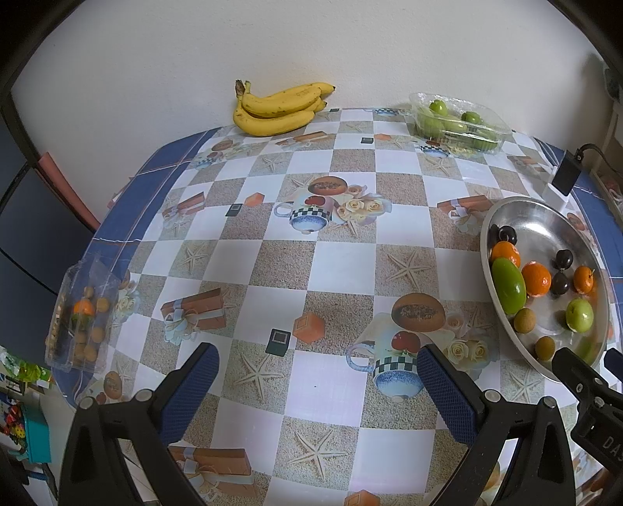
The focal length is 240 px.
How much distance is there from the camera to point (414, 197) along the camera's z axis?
278 millimetres

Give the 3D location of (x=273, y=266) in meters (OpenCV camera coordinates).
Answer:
(-0.046, -0.008, 0.262)

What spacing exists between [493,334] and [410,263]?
0.117 meters

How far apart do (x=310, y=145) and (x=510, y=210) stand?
327 mm

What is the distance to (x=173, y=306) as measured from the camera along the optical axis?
0.844 ft

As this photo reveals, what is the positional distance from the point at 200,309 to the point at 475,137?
489 mm

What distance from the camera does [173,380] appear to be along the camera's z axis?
73mm

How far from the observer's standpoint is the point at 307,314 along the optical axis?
22.7 cm

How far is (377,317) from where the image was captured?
0.705ft

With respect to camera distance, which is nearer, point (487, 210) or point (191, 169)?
point (487, 210)

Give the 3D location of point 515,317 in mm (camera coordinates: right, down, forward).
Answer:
(199, 44, 173)

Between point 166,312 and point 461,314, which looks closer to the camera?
point 461,314

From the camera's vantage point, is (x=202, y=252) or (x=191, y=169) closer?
(x=202, y=252)

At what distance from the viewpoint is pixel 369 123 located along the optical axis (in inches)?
15.36

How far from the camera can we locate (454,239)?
24.0 cm

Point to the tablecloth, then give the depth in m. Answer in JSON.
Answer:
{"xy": [273, 265], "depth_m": 0.262}

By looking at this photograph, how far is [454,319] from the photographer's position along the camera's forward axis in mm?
199

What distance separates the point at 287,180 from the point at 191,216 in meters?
0.162
